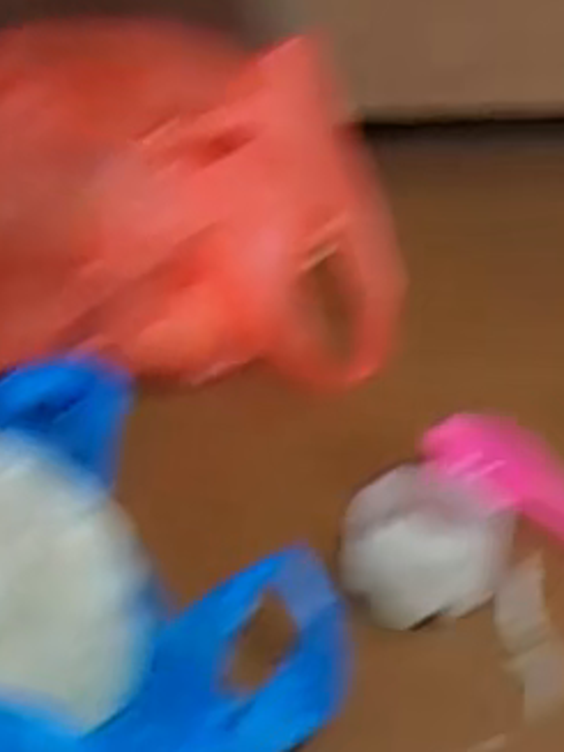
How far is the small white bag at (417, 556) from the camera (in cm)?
53.6
